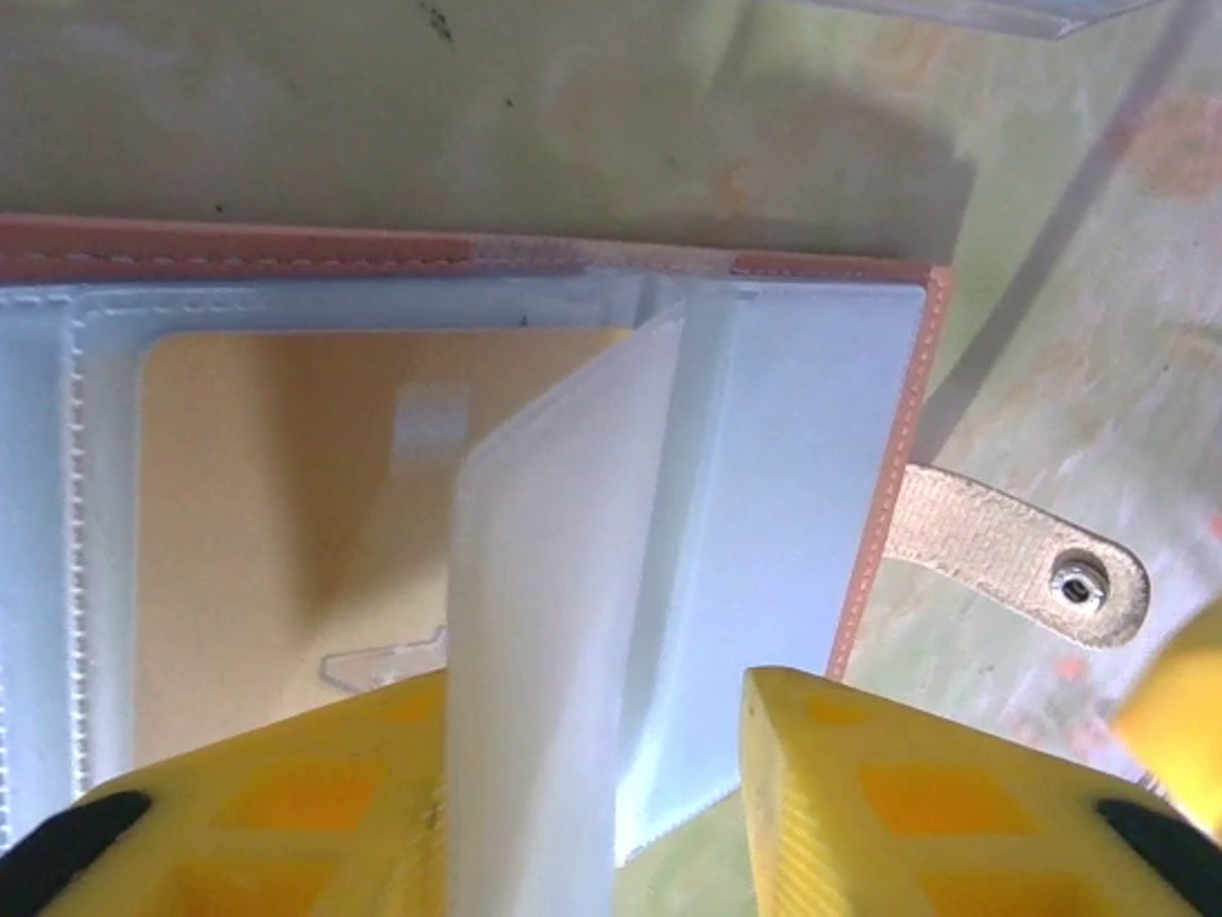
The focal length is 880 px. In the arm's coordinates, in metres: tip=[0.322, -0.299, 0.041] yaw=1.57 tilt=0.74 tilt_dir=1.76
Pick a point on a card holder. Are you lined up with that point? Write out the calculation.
Card holder: at (886, 449)
Where the gripper would land if lowered vertically: (578, 625)
Offset right in the image ≈ 0.076 m
Offset up in the image ≈ -0.004 m
Image right, in the arm's axes = (cos(yaw), sin(yaw)) = (cos(1.57), sin(1.57)) = (0.001, 1.000)
Image up, in the arm's axes = (-sin(yaw), cos(yaw)) = (-1.000, 0.001)
Move = offset right * image right + offset up * image up = 0.076 * (0.001, 1.000) + (-0.004) * (-1.000, 0.001) = (0.004, 0.076) m
Target = tip + move = (0.322, -0.299) + (0.004, 0.076) = (0.326, -0.223) m
Length of the move = sqrt(0.004^2 + 0.076^2) = 0.076 m
Lined up (within 0.02 m)? 0.076 >= 0.02, so no
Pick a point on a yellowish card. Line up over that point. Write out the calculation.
Yellowish card: at (273, 494)
Where the gripper would land if lowered vertically: (578, 625)
Offset right in the image ≈ -0.028 m
Offset up in the image ≈ 0.023 m
Image right, in the arm's axes = (cos(yaw), sin(yaw)) = (cos(1.57), sin(1.57)) = (0.001, 1.000)
Image up, in the arm's axes = (-sin(yaw), cos(yaw)) = (-1.000, 0.001)
Move = offset right * image right + offset up * image up = -0.028 * (0.001, 1.000) + 0.023 * (-1.000, 0.001) = (-0.023, -0.028) m
Target = tip + move = (0.322, -0.299) + (-0.023, -0.028) = (0.299, -0.327) m
Length of the move = sqrt((-0.023)^2 + (-0.028)^2) = 0.036 m
Lined up to begin with (within 0.02 m)? 0.036 >= 0.02, so no
